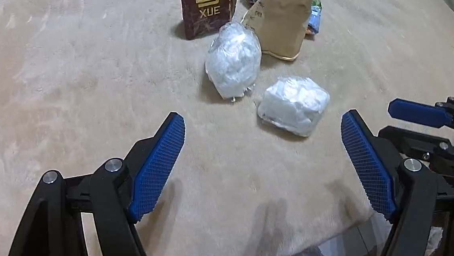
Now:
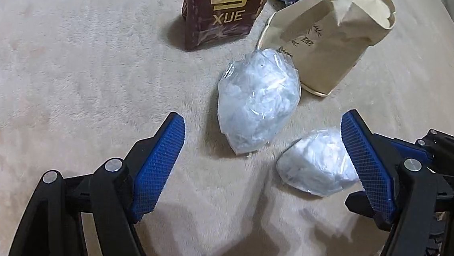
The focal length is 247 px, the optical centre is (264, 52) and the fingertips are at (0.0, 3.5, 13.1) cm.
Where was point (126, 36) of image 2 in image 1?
[147, 34]
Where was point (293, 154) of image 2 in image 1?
[265, 96]
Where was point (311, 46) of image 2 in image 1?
[262, 17]
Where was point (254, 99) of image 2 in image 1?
[223, 48]
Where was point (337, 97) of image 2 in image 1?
[305, 63]
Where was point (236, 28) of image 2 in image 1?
[218, 20]
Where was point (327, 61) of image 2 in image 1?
[281, 29]
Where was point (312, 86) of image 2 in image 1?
[278, 52]
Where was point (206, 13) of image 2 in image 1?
[195, 11]
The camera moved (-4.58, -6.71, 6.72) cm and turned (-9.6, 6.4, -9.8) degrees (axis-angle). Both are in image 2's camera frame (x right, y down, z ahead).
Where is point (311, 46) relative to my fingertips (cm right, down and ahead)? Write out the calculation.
Match in image 1: (262, 17)
Lens distortion: small
Without the rotation = (262, 17) rotated by (9.6, -6.4, 9.8) degrees = (244, -29)
Parallax in y = -29 - 46 = -75 px
Pixels from centre = -29 - 52 = -81 px
Depth = (focal length × move down - pixels from centre × move ahead) / parallax = (247 × (-6.71) - (-81) × 6.72) / (-75) = (-1657.37 - (-544.32)) / (-75) = -1113.05 / (-75) = 14.8 cm
Right of the camera = (x - centre x) × depth / focal length = (311 - 264) × 14.8 / 247 = 2.8 cm
Down from the camera = (y - centre y) × depth / focal length = (46 - 52) × 14.8 / 247 = -0.4 cm
Offset = (right, down, depth) - fingertips = (2.8, -0.4, 14.8) - (0.0, 3.5, 13.1) = (2.8, -3.9, 1.7) cm
Between the fingers? no
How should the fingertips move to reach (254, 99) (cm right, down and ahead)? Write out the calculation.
Match in image 1: (223, 48)
Lens distortion: small
Without the rotation = (223, 48) rotated by (9.6, -6.4, 9.8) degrees = (198, -4)
Parallax in y = -4 - 99 = -103 px
Pixels from centre = -4 - 52 = -56 px
Depth = (focal length × move down - pixels from centre × move ahead) / parallax = (247 × (-6.71) - (-56) × 6.72) / (-103) = (-1657.37 - (-376.32)) / (-103) = -1281.05 / (-103) = 12.4 cm
Right of the camera = (x - centre x) × depth / focal length = (254 - 264) × 12.4 / 247 = -0.5 cm
Down from the camera = (y - centre y) × depth / focal length = (99 - 52) × 12.4 / 247 = 2.4 cm
Offset = (right, down, depth) - fingertips = (-0.5, 2.4, 12.4) - (0.0, 3.5, 13.1) = (-0.5, -1.1, -0.7) cm
Between the fingers? maybe
